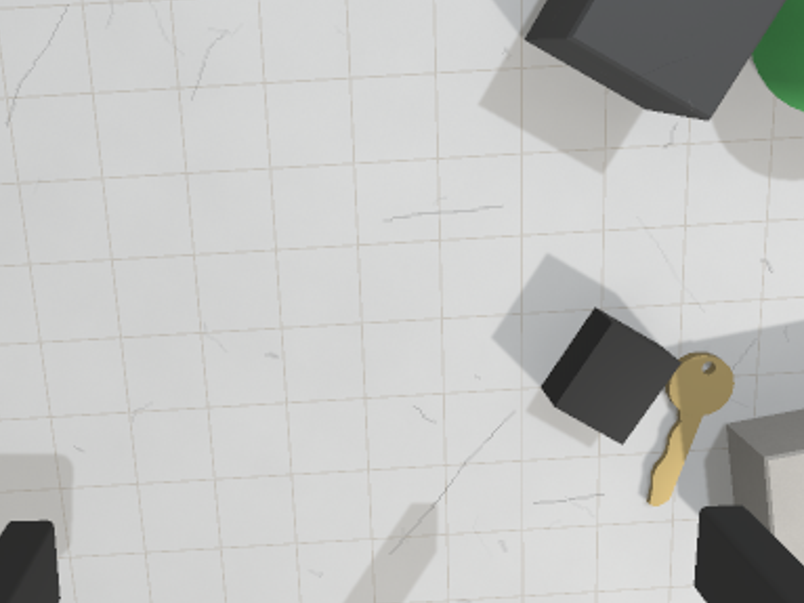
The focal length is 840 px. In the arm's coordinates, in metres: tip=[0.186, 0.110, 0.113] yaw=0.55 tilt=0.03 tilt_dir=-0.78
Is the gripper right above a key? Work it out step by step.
Key: pixel (691, 406)
Going straight down, the gripper lands at: (345, 340)
Offset right in the image ≈ 0.103 m
Offset up in the image ≈ -0.022 m
Image right, in the arm's axes = (cos(yaw), sin(yaw)) = (cos(0.55), sin(0.55)) = (0.853, 0.523)
Image up, in the arm's axes = (-sin(yaw), cos(yaw)) = (-0.523, 0.853)
Move = offset right × image right + offset up × image up = 0.103 × (0.853, 0.523) + (-0.022) × (-0.523, 0.853) = (0.099, 0.035) m
Goal = tip + move = (0.186, 0.110) + (0.099, 0.035) = (0.285, 0.145) m
Length of the move = √(0.099² + 0.035²) = 0.105 m
Lined up (within 0.02 m)? 0.105 ≥ 0.02, so no
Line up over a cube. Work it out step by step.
Cube: pixel (666, 1)
Going straight down, the gripper lands at: (345, 340)
Offset right in the image ≈ 0.071 m
Offset up in the image ≈ 0.093 m
Image right, in the arm's axes = (cos(yaw), sin(yaw)) = (cos(0.55), sin(0.55)) = (0.853, 0.523)
Image up, in the arm's axes = (-sin(yaw), cos(yaw)) = (-0.523, 0.853)
Move = offset right × image right + offset up × image up = 0.071 × (0.853, 0.523) + 0.093 × (-0.523, 0.853) = (0.012, 0.116) m
Goal = tip + move = (0.186, 0.110) + (0.012, 0.116) = (0.198, 0.226) m
Length of the move = √(0.012² + 0.116²) = 0.117 m
Already lined up (within 0.02 m)? 0.117 ≥ 0.02, so no
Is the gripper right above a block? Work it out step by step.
Block: pixel (609, 377)
Going straight down, the gripper lands at: (345, 340)
Offset right in the image ≈ 0.074 m
Offset up in the image ≈ -0.008 m
Image right, in the arm's axes = (cos(yaw), sin(yaw)) = (cos(0.55), sin(0.55)) = (0.853, 0.523)
Image up, in the arm's axes = (-sin(yaw), cos(yaw)) = (-0.523, 0.853)
Move = offset right × image right + offset up × image up = 0.074 × (0.853, 0.523) + (-0.008) × (-0.523, 0.853) = (0.067, 0.032) m
Goal = tip + move = (0.186, 0.110) + (0.067, 0.032) = (0.253, 0.142) m
Length of the move = √(0.067² + 0.032²) = 0.074 m
Lined up (within 0.02 m)? 0.074 ≥ 0.02, so no
